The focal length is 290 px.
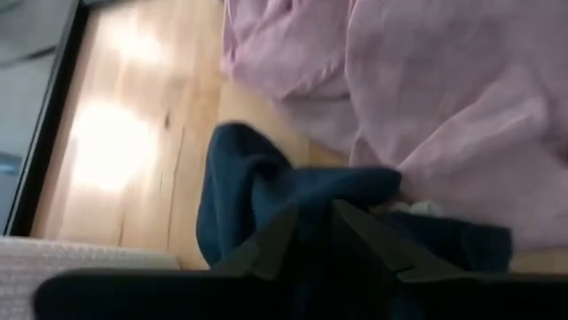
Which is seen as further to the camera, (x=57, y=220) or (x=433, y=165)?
(x=57, y=220)

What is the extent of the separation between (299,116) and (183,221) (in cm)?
15.5

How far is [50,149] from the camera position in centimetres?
39.9

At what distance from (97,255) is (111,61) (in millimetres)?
306

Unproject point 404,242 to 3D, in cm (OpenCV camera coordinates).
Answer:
(2.9, 1.9, 6.9)

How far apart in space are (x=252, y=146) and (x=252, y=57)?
0.088 meters

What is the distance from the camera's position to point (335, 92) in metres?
0.227

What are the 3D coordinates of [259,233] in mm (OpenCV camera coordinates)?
(-7, 18, 76)

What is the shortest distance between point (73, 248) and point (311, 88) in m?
0.206

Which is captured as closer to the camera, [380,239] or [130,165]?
[380,239]

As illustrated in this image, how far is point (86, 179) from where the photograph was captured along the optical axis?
1.162 ft

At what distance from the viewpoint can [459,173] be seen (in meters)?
0.185

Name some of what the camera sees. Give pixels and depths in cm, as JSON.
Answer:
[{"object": "navy folds", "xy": [257, 181], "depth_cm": 16.5}]

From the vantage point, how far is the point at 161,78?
1.177 feet

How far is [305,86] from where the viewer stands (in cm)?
22.5

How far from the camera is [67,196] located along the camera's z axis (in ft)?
1.172

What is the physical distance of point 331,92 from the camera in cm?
22.7
